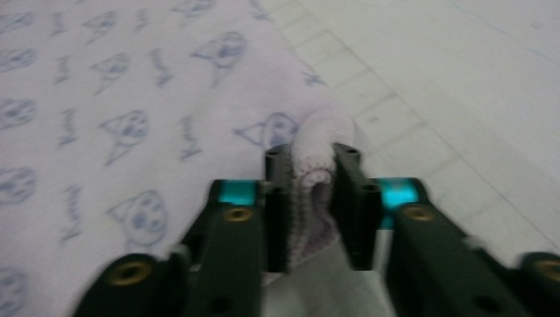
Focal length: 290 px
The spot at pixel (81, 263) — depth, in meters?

approximately 0.102 meters

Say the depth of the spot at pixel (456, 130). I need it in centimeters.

approximately 11.3 centimeters

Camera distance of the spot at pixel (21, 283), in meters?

approximately 0.102 meters

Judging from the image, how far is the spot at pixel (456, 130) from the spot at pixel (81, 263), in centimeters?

approximately 15.0 centimeters

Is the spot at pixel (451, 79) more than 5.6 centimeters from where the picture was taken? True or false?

true

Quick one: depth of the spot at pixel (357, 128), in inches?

approximately 4.7 inches

